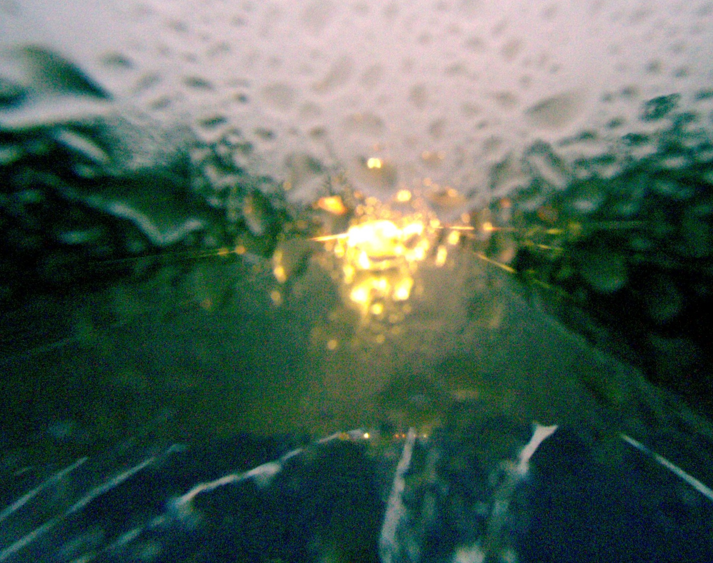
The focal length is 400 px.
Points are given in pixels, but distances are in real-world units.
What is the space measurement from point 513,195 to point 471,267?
4611 cm

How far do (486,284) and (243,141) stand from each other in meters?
56.8

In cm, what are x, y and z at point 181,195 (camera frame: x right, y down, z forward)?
(-1938, -990, 4721)

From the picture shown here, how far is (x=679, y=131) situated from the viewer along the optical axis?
42.8m

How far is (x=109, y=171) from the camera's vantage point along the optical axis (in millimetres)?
37934

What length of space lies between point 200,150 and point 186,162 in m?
15.8

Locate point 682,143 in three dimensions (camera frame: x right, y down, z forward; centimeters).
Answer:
(4023, -1682, 4193)

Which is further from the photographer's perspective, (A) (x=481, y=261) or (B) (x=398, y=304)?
(A) (x=481, y=261)

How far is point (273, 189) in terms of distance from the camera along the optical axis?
267ft

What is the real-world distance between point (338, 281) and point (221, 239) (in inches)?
2013

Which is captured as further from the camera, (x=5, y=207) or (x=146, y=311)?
(x=5, y=207)

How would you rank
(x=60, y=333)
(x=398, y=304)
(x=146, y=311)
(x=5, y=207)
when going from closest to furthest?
1. (x=398, y=304)
2. (x=60, y=333)
3. (x=146, y=311)
4. (x=5, y=207)

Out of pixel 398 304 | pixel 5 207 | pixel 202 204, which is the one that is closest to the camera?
pixel 398 304

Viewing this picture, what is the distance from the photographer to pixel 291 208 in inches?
3068

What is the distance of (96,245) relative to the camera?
129 feet

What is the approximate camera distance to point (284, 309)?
28.6ft

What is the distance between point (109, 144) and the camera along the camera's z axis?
145 feet

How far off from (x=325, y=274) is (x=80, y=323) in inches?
287

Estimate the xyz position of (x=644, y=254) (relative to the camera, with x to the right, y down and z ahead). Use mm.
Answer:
(5380, -471, 6708)

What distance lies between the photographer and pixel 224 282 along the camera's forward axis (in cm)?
1410

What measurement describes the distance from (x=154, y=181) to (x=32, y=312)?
43.0 metres

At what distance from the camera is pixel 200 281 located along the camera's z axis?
1452 cm

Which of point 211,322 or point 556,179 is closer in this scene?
point 211,322
